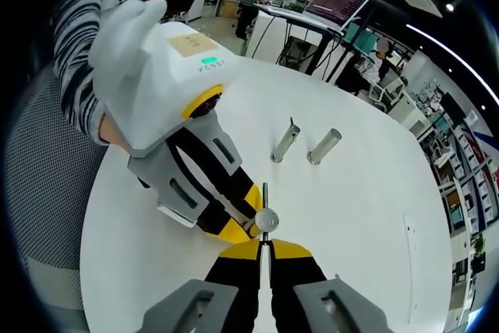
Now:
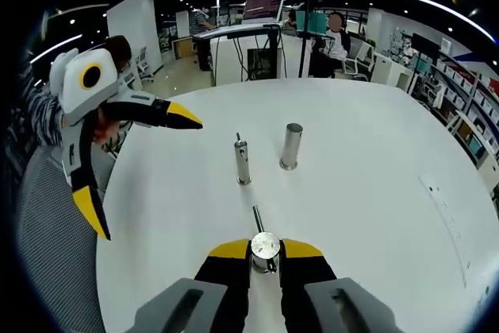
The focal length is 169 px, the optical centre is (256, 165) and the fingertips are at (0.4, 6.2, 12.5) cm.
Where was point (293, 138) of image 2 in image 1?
[331, 141]
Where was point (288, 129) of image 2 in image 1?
[331, 133]
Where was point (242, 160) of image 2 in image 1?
[288, 141]
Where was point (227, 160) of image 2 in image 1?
[262, 132]
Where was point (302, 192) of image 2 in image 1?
[318, 188]
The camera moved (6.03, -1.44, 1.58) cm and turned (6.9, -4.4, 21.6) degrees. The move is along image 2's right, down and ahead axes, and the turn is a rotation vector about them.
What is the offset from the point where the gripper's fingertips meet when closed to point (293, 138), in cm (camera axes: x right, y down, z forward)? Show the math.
Match in image 1: (331, 141)
Lens distortion: too large to triangulate
Depth ≈ 19.1 cm
Right of the camera ≈ 4.3 cm
Down from the camera ≈ -3.2 cm
From the fingertips = (right, down, depth) - fingertips = (4.3, -3.2, 19.1) - (0.4, 6.2, 12.5) = (3.9, -9.4, 6.6) cm
Between the fingers? no
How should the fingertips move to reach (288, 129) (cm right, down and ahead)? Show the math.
Match in image 1: (331, 133)
Lens distortion: too large to triangulate
Depth ≈ 18.9 cm
Right of the camera = (x - centre x) × depth / focal length = (288 - 256) × 18.9 / 169 = 3.6 cm
Down from the camera = (y - centre y) × depth / focal length = (129 - 165) × 18.9 / 169 = -4.0 cm
From the fingertips = (right, down, depth) - fingertips = (3.6, -4.0, 18.9) - (0.4, 6.2, 12.5) = (3.2, -10.2, 6.4) cm
Between the fingers? no
